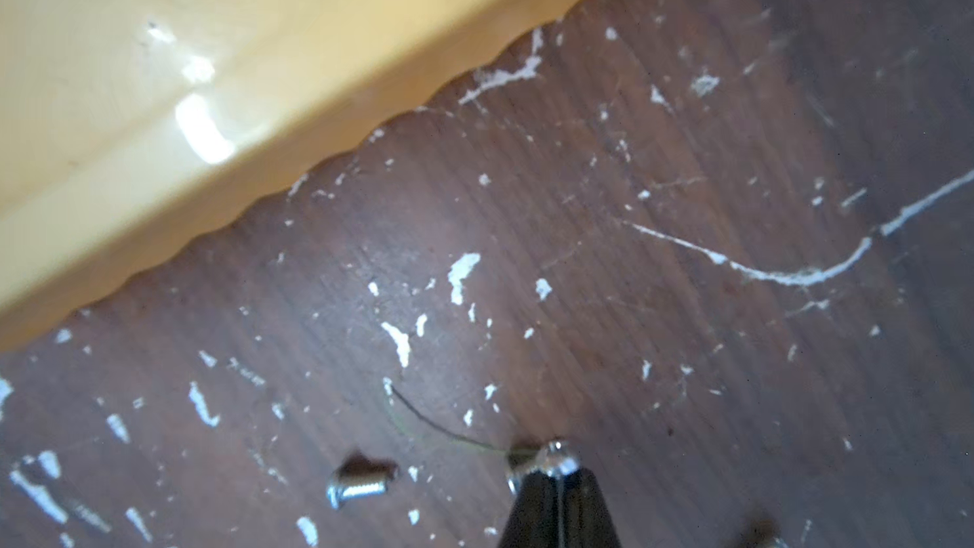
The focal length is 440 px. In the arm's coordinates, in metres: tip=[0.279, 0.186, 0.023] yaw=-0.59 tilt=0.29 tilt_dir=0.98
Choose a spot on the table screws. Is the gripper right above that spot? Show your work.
Table screws: pixel (359, 486)
Going straight down, the gripper lands at: (553, 461)
Error right in the picture ≈ -0.049 m
Error up in the picture ≈ -0.006 m
Picture right, in the arm's axes = (cos(yaw), sin(yaw)) = (cos(-0.59), sin(-0.59)) = (0.831, -0.556)
Picture up, in the arm's axes = (-sin(yaw), cos(yaw)) = (0.556, 0.831)
Move = error right · picture right + error up · picture up = -0.049 · (0.831, -0.556) + (-0.006) · (0.556, 0.831) = (-0.044, 0.022) m
New position = tip + move = (0.279, 0.186) + (-0.044, 0.022) = (0.235, 0.208) m
Length of the move = √((-0.044)² + 0.022²) = 0.049 m
Lined up (within 0.02 m)? 0.049 ≥ 0.02, so no
